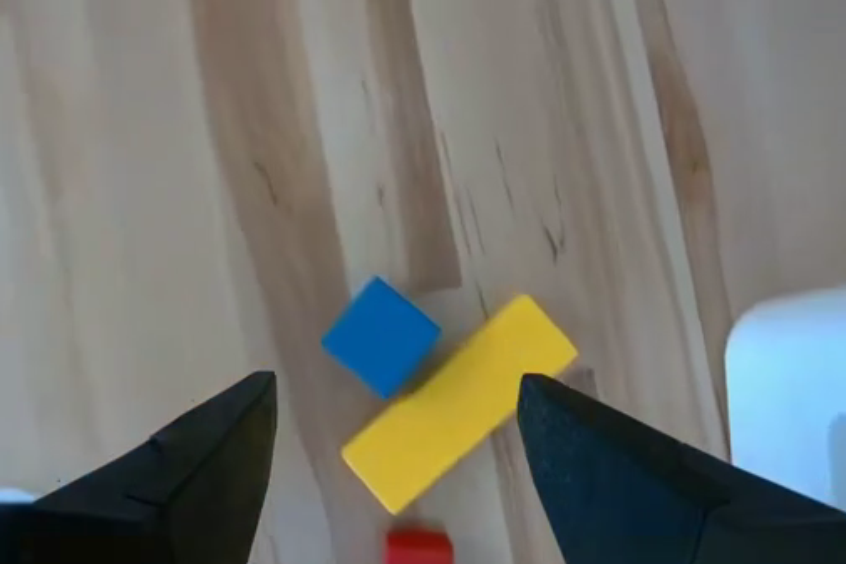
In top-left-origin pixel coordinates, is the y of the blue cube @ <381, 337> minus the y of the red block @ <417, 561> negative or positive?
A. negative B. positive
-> A
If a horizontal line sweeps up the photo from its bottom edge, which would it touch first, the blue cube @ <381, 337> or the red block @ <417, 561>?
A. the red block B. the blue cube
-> A
